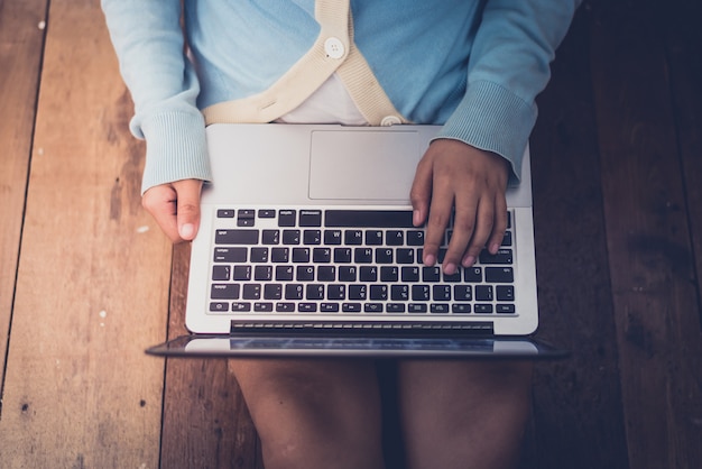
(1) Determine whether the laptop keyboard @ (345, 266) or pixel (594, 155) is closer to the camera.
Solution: the laptop keyboard @ (345, 266)
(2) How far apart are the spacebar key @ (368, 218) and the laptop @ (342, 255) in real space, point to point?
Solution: ~4.1 centimeters
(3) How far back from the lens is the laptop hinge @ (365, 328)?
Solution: ~68.3 centimeters
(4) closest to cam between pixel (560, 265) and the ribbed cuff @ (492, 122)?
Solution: the ribbed cuff @ (492, 122)
